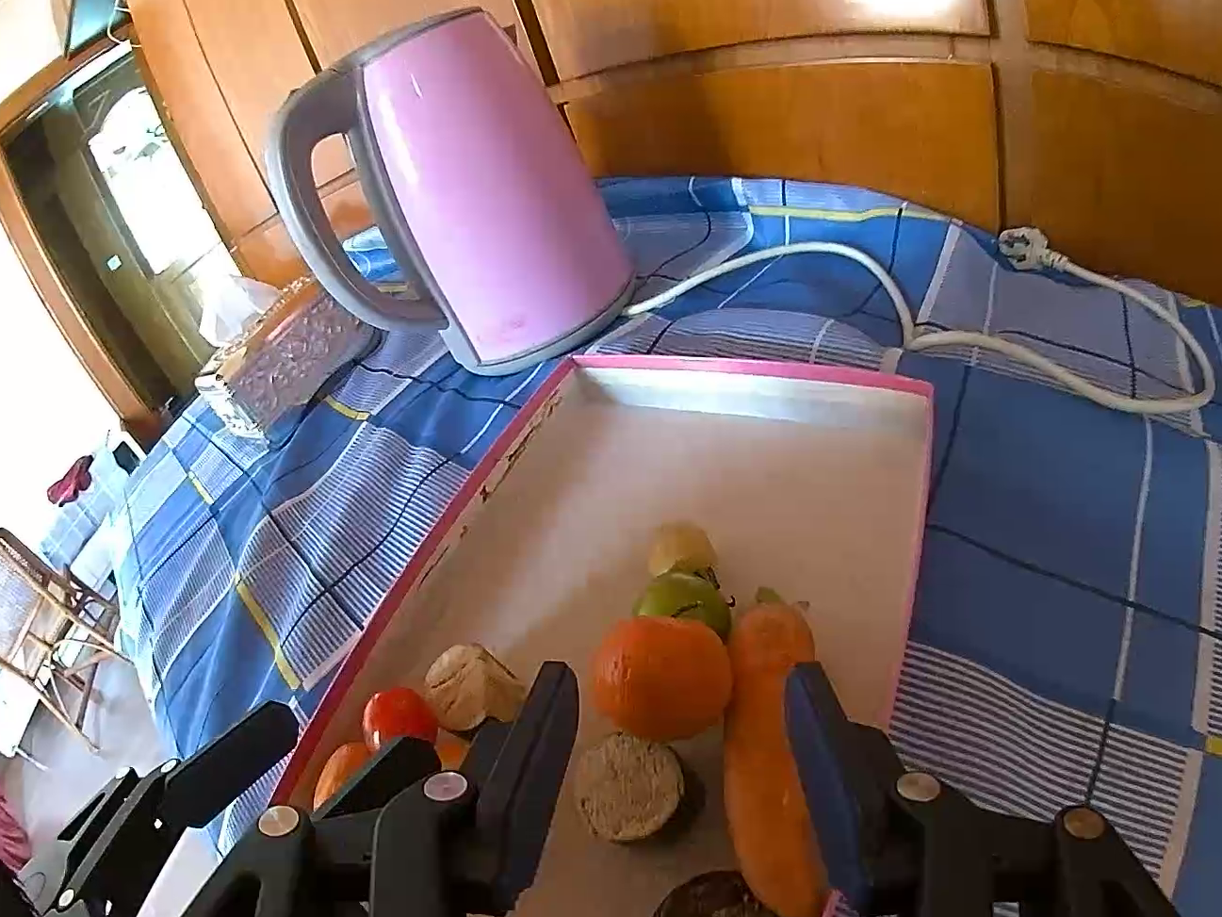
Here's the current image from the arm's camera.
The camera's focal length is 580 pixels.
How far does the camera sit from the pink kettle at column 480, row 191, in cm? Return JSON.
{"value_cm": 28.2}
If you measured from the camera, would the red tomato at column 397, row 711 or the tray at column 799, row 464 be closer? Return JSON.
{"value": "red tomato"}
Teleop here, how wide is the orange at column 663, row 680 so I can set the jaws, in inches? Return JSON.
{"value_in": 1.5}
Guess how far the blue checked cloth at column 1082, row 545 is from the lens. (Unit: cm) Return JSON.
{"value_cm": 19.5}
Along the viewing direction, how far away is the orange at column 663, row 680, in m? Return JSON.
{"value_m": 0.149}
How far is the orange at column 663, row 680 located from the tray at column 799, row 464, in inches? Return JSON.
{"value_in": 5.3}
